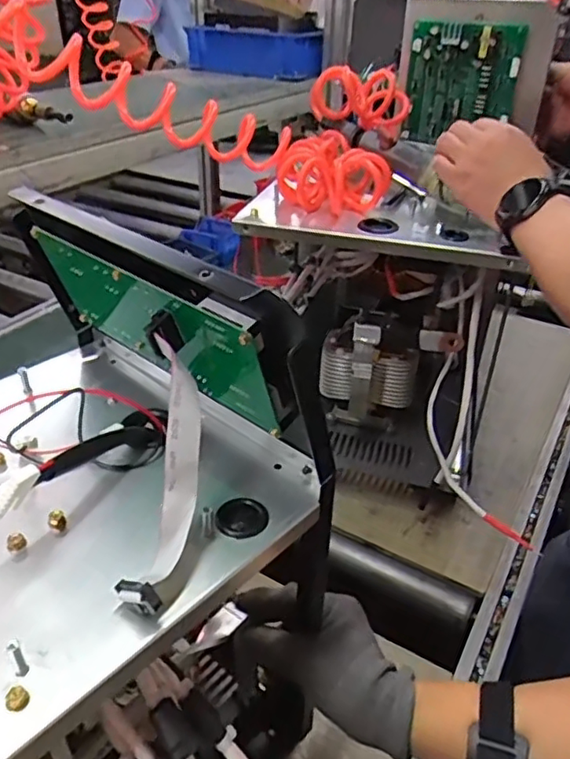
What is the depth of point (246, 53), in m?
1.212
